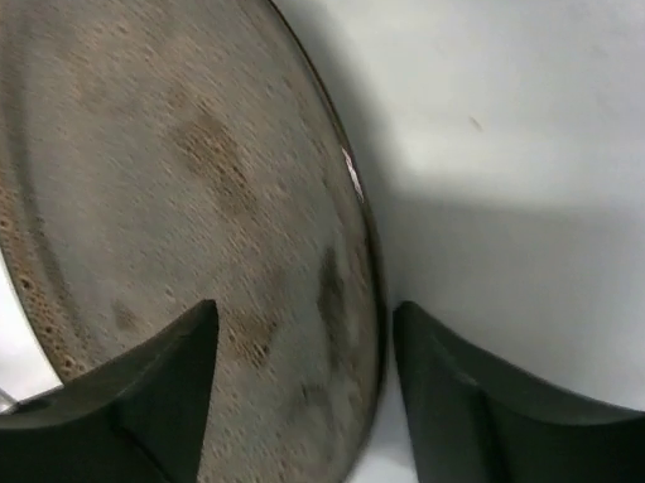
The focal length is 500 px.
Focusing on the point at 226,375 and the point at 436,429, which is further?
the point at 226,375

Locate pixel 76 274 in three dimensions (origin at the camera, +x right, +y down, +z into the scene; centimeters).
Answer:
(-12.8, 1.7, 25.5)

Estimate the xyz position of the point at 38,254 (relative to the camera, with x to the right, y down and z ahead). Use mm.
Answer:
(-154, 7, 265)

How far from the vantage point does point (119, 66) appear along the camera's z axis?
18.5 cm

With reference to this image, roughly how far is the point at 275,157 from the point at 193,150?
41 mm

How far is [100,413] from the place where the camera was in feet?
0.22

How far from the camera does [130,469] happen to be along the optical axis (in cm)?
7.4

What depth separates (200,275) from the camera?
19.7 centimetres

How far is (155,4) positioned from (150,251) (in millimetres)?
99

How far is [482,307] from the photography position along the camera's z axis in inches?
5.10

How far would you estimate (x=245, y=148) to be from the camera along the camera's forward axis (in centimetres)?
16.1

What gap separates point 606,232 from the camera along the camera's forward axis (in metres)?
0.11

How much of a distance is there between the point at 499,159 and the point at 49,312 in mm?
253

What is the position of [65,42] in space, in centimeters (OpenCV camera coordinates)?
(-10.6, -8.2, 20.1)

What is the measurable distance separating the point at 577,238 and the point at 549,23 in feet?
0.15

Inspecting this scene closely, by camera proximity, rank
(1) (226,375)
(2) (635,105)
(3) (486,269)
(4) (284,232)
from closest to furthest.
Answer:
(2) (635,105) < (3) (486,269) < (4) (284,232) < (1) (226,375)

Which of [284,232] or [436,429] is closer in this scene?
[436,429]

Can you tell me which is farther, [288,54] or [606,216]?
[288,54]

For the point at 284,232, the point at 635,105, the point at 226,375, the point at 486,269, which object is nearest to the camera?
the point at 635,105

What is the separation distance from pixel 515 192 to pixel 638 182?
2.5cm

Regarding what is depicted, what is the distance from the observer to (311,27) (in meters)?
0.14

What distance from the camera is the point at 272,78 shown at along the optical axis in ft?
0.47

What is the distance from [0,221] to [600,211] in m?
0.28
